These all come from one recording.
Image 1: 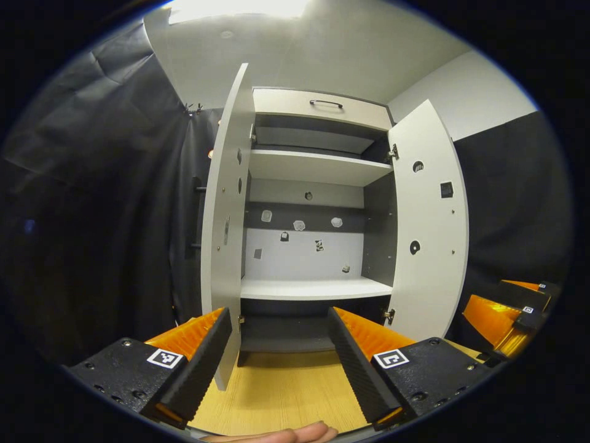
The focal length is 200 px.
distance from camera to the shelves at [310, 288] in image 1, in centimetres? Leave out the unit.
35.0
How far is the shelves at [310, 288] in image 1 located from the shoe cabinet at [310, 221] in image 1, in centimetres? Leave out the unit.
18.7
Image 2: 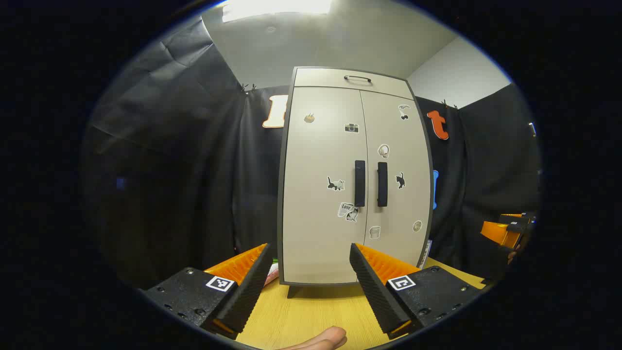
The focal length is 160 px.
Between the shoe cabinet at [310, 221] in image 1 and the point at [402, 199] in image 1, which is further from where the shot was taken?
shoe cabinet at [310, 221] in image 1
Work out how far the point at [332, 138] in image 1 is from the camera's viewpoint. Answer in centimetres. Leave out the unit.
41.2
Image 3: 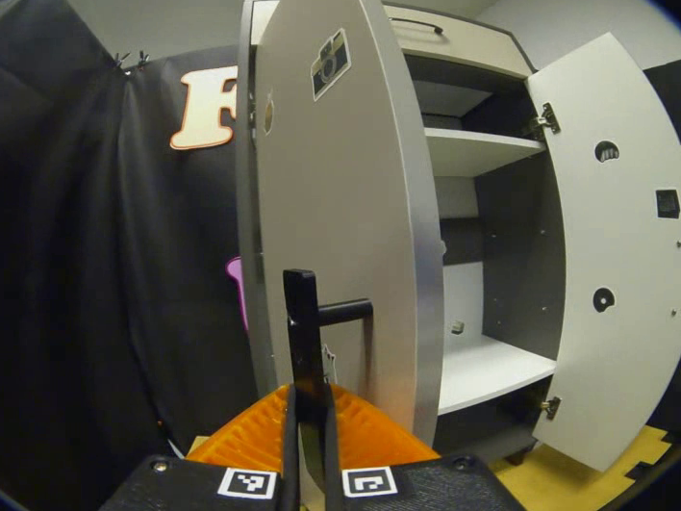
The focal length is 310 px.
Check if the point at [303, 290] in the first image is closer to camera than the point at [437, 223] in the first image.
No.
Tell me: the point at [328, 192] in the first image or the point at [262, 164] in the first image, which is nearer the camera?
point at [262, 164] in the first image
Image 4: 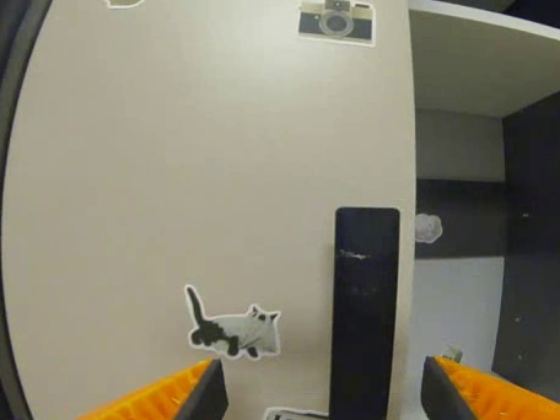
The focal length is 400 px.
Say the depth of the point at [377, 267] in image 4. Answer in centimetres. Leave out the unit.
16.1
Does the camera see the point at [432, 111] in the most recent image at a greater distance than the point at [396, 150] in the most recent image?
Yes.
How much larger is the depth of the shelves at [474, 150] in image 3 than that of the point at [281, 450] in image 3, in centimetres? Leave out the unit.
18.9
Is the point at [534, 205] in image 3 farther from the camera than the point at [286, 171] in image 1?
No.
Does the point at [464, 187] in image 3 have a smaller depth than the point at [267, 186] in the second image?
Yes.
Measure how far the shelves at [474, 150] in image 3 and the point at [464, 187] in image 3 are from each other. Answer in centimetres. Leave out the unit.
13.7
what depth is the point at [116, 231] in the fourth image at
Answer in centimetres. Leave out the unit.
20.0
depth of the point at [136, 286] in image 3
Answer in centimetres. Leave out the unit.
45.2
